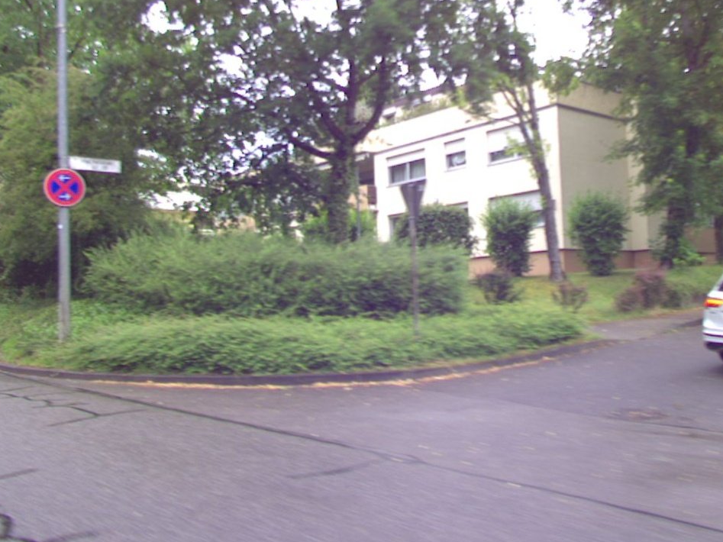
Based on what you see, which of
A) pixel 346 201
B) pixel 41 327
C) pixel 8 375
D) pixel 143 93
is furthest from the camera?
pixel 143 93

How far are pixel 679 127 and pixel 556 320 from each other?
9616 mm

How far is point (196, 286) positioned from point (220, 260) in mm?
565

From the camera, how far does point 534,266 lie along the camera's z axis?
949 inches

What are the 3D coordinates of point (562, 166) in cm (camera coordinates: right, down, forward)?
(788, -399, 2917)

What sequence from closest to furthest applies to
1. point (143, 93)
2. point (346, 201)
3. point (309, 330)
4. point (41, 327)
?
point (309, 330), point (41, 327), point (346, 201), point (143, 93)

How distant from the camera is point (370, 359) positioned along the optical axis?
37.1 ft

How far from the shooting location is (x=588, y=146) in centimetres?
3037

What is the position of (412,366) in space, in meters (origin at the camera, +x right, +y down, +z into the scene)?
(0.79, 1.40, 11.48)

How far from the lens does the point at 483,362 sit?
11882 mm

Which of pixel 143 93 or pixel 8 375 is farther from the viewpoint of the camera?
pixel 143 93

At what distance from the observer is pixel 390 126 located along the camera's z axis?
124 feet

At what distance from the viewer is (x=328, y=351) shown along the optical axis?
1101 centimetres

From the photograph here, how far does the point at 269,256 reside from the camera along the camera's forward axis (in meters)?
12.9

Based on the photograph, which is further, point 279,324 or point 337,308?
point 337,308

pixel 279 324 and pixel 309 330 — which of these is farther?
pixel 279 324

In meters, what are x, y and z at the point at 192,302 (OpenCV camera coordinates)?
(-2.73, 0.49, 12.70)

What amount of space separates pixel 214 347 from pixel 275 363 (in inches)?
34.2

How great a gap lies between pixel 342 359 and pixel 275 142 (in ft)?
27.5

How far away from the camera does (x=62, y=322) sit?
581 inches

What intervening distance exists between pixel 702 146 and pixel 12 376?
18.0 metres

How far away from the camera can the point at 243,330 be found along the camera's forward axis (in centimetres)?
1118

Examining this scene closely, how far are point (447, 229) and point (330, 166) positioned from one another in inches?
311
